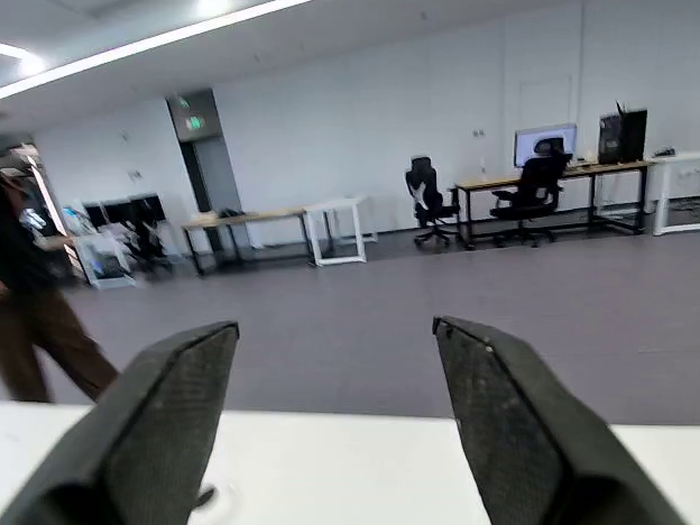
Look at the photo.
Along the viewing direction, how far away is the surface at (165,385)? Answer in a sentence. From the lens, the surface at (165,385) is about 6.3 centimetres away.
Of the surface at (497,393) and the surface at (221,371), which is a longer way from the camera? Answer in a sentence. In this photo, of the surface at (497,393) and the surface at (221,371), the more distant one is the surface at (221,371).
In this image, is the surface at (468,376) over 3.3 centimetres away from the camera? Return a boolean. True
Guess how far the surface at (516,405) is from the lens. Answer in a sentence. Measured from the camera, the surface at (516,405) is 5.9 centimetres away.
